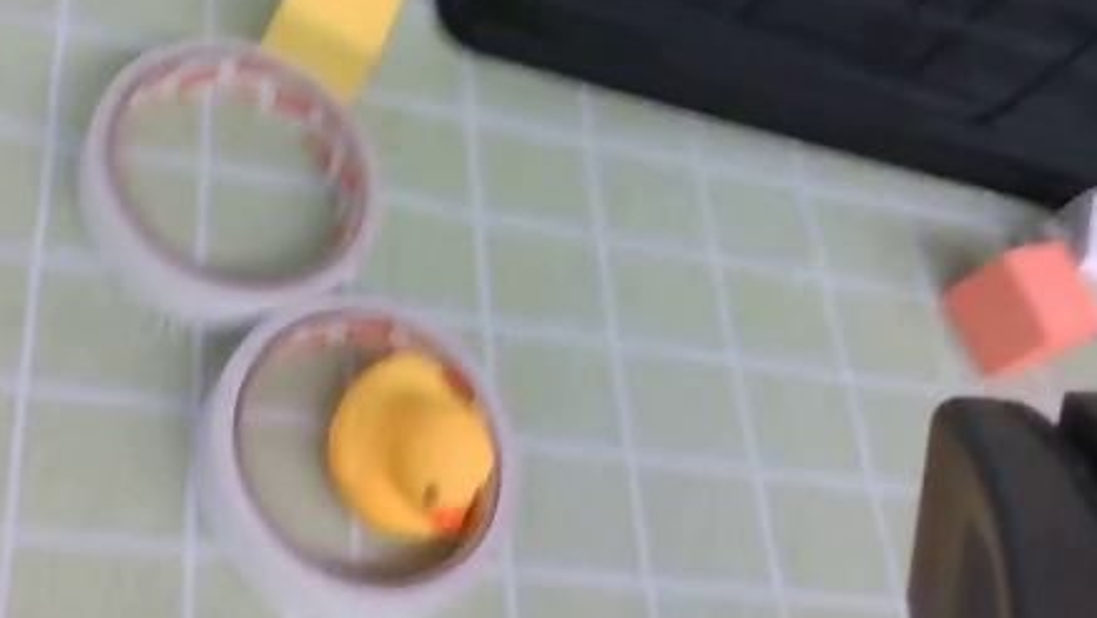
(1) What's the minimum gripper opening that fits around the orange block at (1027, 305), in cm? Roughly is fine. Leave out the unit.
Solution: 5
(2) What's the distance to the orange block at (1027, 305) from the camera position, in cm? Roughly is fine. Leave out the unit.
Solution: 56
